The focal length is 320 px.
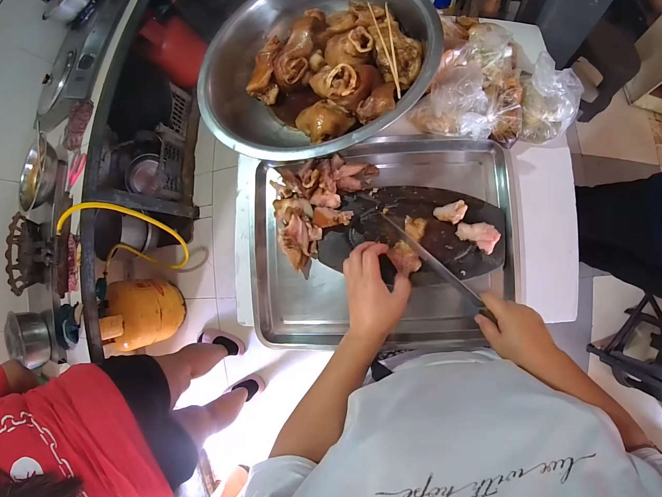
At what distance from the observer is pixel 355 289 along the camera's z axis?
42.6 centimetres

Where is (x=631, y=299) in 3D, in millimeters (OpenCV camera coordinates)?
(1422, 217, 1006)

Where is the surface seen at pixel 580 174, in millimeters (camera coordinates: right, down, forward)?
(1072, -359, 1061)

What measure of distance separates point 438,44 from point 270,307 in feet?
1.636

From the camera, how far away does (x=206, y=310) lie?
144.0 centimetres

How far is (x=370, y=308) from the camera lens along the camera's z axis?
0.407m

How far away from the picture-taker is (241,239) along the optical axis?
0.563m

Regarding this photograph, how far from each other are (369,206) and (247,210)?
22.0 cm

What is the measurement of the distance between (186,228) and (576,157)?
1887 millimetres

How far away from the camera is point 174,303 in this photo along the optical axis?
4.492 feet

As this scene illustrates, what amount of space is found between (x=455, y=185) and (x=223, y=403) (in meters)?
1.099

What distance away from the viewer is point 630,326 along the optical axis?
88.0 cm

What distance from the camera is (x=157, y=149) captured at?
1.322 m

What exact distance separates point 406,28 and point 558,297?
1.776 ft

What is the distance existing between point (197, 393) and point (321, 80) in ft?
3.938

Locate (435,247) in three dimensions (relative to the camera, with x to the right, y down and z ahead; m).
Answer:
(0.159, -0.002, 0.469)

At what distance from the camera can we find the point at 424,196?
0.479m

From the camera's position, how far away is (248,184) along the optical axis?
56.1cm
